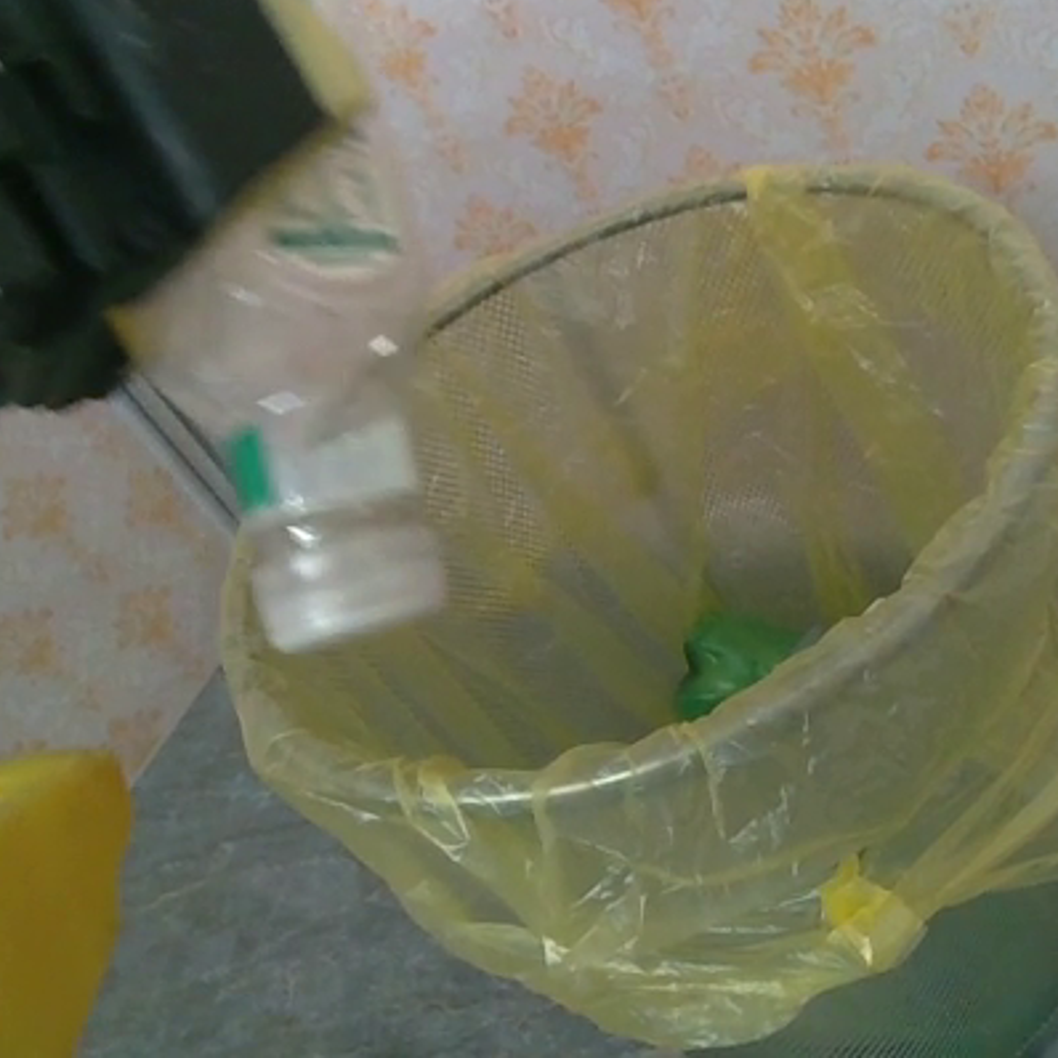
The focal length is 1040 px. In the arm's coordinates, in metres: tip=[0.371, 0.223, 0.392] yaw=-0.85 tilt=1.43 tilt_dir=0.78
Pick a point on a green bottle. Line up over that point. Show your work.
Green bottle: at (735, 652)
Where the gripper would land: below the image
Gap right in the image ≈ -0.077 m
Gap up in the image ≈ 0.290 m
Image right, in the arm's axes = (cos(yaw), sin(yaw)) = (cos(-0.85), sin(-0.85)) = (0.660, -0.751)
Image up, in the arm's axes = (-sin(yaw), cos(yaw)) = (0.751, 0.660)
Move = gap right × image right + gap up × image up = -0.077 × (0.660, -0.751) + 0.290 × (0.751, 0.660) = (0.167, 0.249) m
New position = tip + move = (0.371, 0.223) + (0.167, 0.249) = (0.538, 0.472) m
Distance to move = √(0.167² + 0.249²) = 0.300 m
Lined up already (within 0.02 m)? 0.300 ≥ 0.02, so no
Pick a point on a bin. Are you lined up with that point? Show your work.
Bin: at (960, 554)
Where the gripper would land: below the image
Gap right in the image ≈ 0.034 m
Gap up in the image ≈ 0.107 m
Image right, in the arm's axes = (cos(yaw), sin(yaw)) = (cos(-0.85), sin(-0.85)) = (0.660, -0.751)
Image up, in the arm's axes = (-sin(yaw), cos(yaw)) = (0.751, 0.660)
Move = gap right × image right + gap up × image up = 0.034 × (0.660, -0.751) + 0.107 × (0.751, 0.660) = (0.103, 0.045) m
New position = tip + move = (0.371, 0.223) + (0.103, 0.045) = (0.474, 0.268) m
Distance to move = √(0.103² + 0.045²) = 0.112 m
Lined up (within 0.02 m)? 0.112 ≥ 0.02, so no
